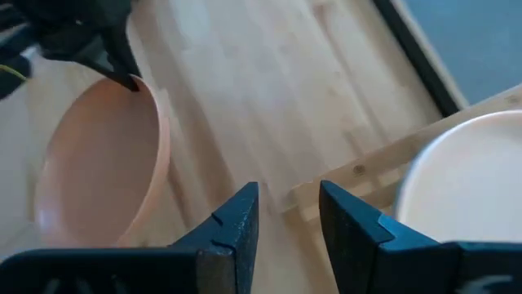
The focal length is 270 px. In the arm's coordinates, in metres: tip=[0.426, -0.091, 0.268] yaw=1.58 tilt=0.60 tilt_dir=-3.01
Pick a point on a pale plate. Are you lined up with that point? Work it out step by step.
Pale plate: at (473, 180)
Spot straight below the gripper: (290, 206)
Error right in the picture ≈ 0.133 m
Error up in the picture ≈ 0.015 m
Picture right, in the arm's axes = (cos(yaw), sin(yaw)) = (cos(1.58), sin(1.58)) = (-0.009, 1.000)
Picture up, in the arm's axes = (-sin(yaw), cos(yaw)) = (-1.000, -0.009)
Move = error right × picture right + error up × picture up = 0.133 × (-0.009, 1.000) + 0.015 × (-1.000, -0.009) = (-0.016, 0.133) m
Goal = tip + move = (0.426, -0.091) + (-0.016, 0.133) = (0.410, 0.042) m
Length of the move = √((-0.016)² + 0.133²) = 0.134 m
Lined up (within 0.02 m)? 0.134 ≥ 0.02, so no
